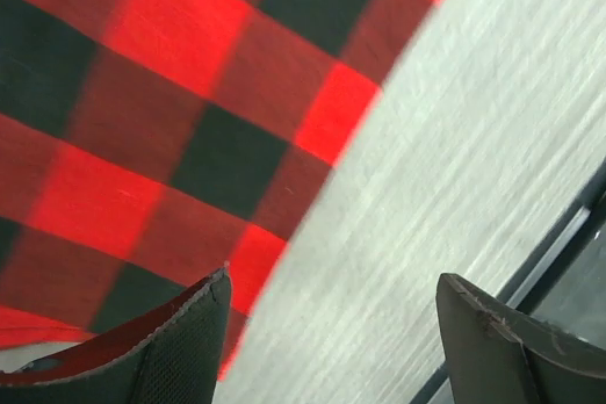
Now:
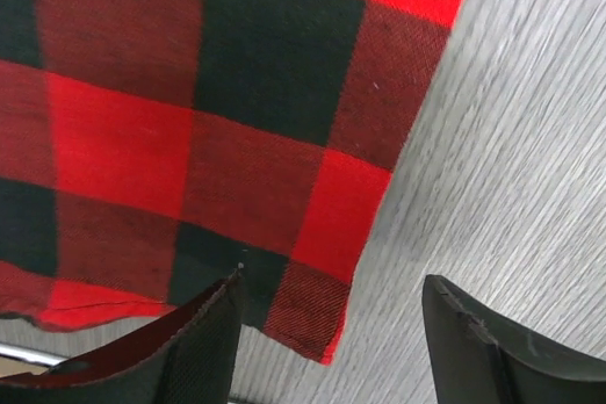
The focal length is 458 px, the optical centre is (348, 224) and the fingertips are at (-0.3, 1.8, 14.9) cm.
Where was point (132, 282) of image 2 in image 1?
[59, 310]
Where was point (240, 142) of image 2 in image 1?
[193, 211]
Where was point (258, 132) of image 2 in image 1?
[206, 206]
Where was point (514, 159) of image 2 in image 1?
[358, 244]
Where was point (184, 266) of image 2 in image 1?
[115, 298]
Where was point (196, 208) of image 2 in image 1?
[145, 254]
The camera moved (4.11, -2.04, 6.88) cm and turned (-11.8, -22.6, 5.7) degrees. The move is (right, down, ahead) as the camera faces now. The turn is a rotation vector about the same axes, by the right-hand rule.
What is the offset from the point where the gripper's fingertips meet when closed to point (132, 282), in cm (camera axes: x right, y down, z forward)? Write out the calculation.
Match in image 1: (59, 310)
Lens distortion: small
With the camera's turn undone = (59, 310) rotated by (11.8, 22.6, -5.7) degrees = (277, 224)
Shift in x = 277 - 132 = 145 px
Pixels from centre = 277 - 348 = -71 px
Depth = (focal length * move right - pixels from centre * move ahead) / shift = (458 * 4.11 - (-71) * 6.88) / 145 = (1882.38 - (-488.48)) / 145 = 2370.86 / 145 = 16.4 cm
Right of the camera = (x - centre x) * depth / focal length = (132 - 348) * 16.4 / 458 = -7.7 cm
Down from the camera = (y - centre y) * depth / focal length = (282 - 224) * 16.4 / 458 = 2.1 cm
From the fingertips = (right, down, depth) - fingertips = (-7.7, 2.1, 16.4) - (-0.3, 1.8, 14.9) = (-7.4, 0.3, 1.5) cm
Between the fingers? no
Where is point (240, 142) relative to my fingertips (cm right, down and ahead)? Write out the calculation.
Match in image 1: (193, 211)
Lens distortion: small
With the camera's turn undone = (193, 211) rotated by (11.8, 22.6, -5.7) degrees = (373, 123)
Shift in x = 373 - 240 = 133 px
Pixels from centre = 373 - 348 = 25 px
Depth = (focal length * move right - pixels from centre * move ahead) / shift = (458 * 4.11 - 25 * 6.88) / 133 = (1882.38 - 172) / 133 = 1710.38 / 133 = 12.9 cm
Right of the camera = (x - centre x) * depth / focal length = (240 - 348) * 12.9 / 458 = -3.0 cm
Down from the camera = (y - centre y) * depth / focal length = (142 - 224) * 12.9 / 458 = -2.3 cm
From the fingertips = (right, down, depth) - fingertips = (-3.0, -2.3, 12.9) - (-0.3, 1.8, 14.9) = (-2.7, -4.1, -2.0) cm
Between the fingers? no
